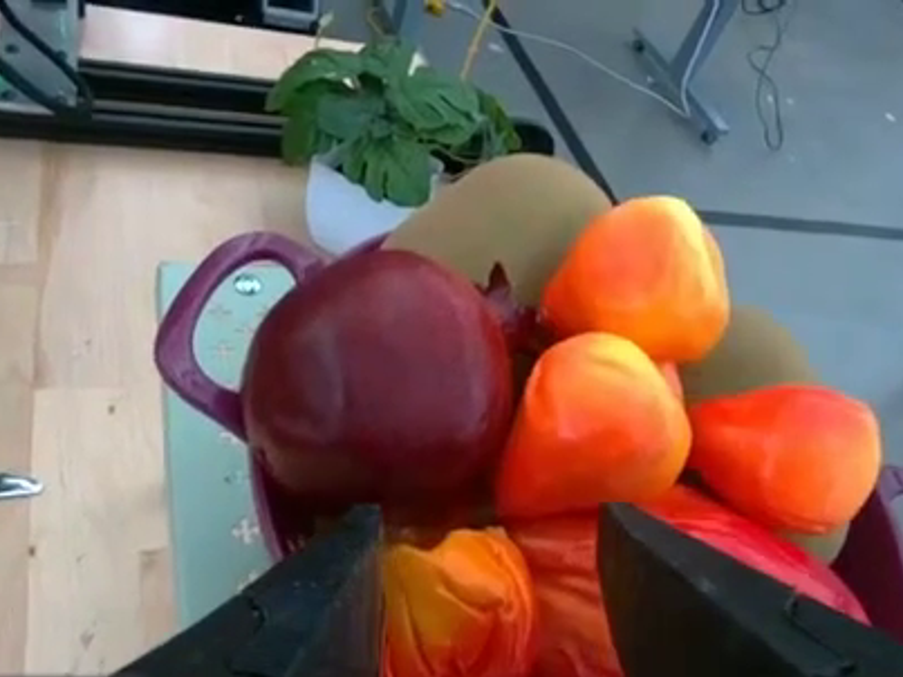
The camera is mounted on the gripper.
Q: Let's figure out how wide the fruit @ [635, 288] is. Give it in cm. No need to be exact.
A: 3 cm.
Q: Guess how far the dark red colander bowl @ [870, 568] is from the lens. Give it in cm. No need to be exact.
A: 16 cm.
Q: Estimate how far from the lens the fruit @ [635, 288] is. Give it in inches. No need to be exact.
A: 5 in.
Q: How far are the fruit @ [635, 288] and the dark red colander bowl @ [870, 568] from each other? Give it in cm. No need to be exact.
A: 10 cm.
